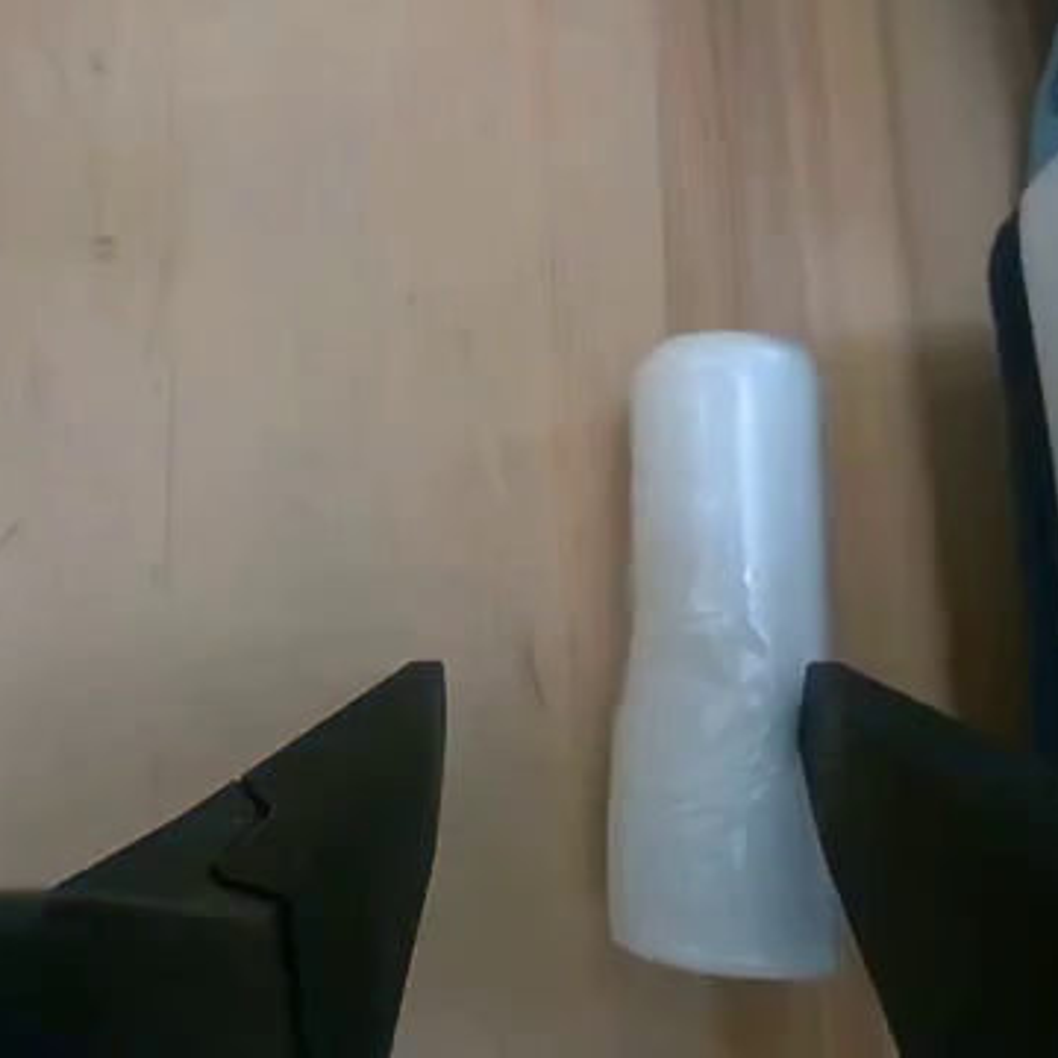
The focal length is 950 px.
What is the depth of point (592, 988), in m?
0.12
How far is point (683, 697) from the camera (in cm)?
11.1
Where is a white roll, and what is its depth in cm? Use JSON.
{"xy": [724, 906], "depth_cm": 10.5}
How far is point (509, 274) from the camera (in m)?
0.14
